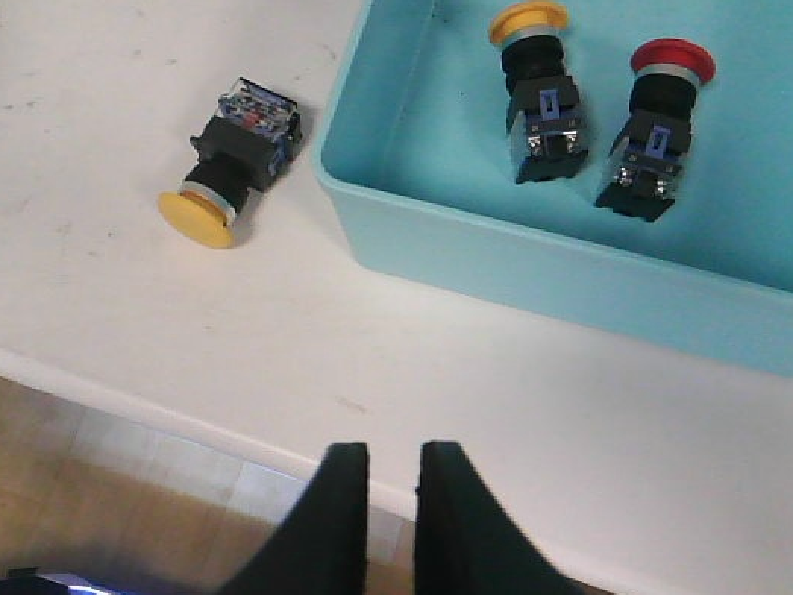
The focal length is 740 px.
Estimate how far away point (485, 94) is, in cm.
39.0
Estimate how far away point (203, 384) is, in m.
0.348
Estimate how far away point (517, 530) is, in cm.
8.8
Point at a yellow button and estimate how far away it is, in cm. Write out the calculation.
Pixel: (194, 216)
Edge pixels: (161, 194), (233, 242)
Size in the image = √((233 - 161)² + (242 - 194)²) = 87 px
True size ≈ 3.8 cm
Depth = focal length · true size / size in the image = 740 · 3.8 / 87 = 32.3 cm
